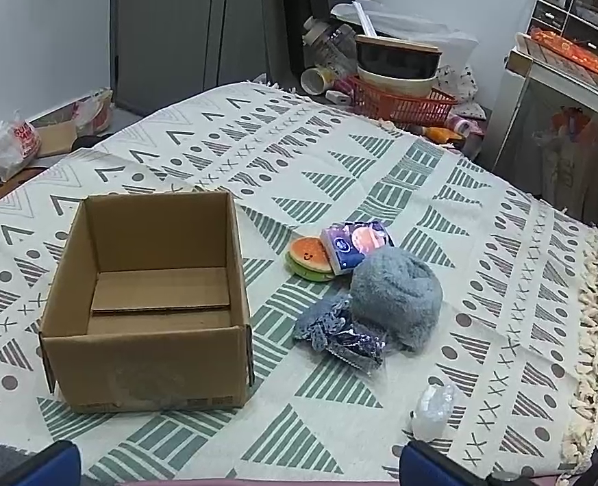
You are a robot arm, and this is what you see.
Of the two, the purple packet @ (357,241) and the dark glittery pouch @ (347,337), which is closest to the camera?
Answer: The dark glittery pouch.
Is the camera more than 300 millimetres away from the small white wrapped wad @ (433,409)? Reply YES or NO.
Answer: YES.
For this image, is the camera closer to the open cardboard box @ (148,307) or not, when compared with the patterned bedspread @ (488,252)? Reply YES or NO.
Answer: YES.
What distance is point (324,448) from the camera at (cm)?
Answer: About 36.8 centimetres.
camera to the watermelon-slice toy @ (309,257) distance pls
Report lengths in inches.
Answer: About 20.6 inches.
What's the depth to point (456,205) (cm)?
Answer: About 68.0 centimetres.
